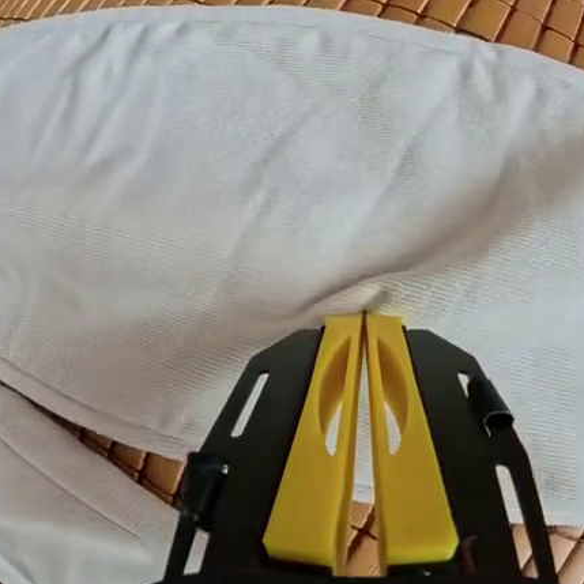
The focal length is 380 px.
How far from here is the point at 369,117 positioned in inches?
6.63

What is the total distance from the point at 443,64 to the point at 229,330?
16.7 centimetres

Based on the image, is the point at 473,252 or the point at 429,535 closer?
the point at 429,535

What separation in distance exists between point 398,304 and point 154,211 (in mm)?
124

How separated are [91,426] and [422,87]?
0.24 metres

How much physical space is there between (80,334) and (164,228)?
0.243 ft

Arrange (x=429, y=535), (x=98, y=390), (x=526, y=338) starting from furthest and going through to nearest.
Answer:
(x=98, y=390) → (x=526, y=338) → (x=429, y=535)

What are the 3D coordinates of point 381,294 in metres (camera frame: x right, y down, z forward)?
(0.038, 0.001, 0.159)

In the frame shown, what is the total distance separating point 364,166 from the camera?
0.17 meters

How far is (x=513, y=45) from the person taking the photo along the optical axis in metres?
0.17

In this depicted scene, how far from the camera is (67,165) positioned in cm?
19.9

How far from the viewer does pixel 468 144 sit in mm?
157

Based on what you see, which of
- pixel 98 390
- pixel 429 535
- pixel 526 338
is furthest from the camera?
pixel 98 390

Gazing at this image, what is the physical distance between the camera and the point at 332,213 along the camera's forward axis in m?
0.17

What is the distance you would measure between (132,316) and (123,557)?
13.7cm

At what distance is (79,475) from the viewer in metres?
0.19

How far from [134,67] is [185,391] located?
0.608 feet

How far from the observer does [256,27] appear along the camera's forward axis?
18.7cm

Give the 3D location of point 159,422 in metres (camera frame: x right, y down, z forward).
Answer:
(-0.067, 0.062, 0.178)

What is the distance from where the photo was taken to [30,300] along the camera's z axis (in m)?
0.20

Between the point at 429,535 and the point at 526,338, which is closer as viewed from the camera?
the point at 429,535

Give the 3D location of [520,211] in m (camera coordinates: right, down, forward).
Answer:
(0.100, -0.038, 0.148)

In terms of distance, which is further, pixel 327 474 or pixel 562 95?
pixel 562 95
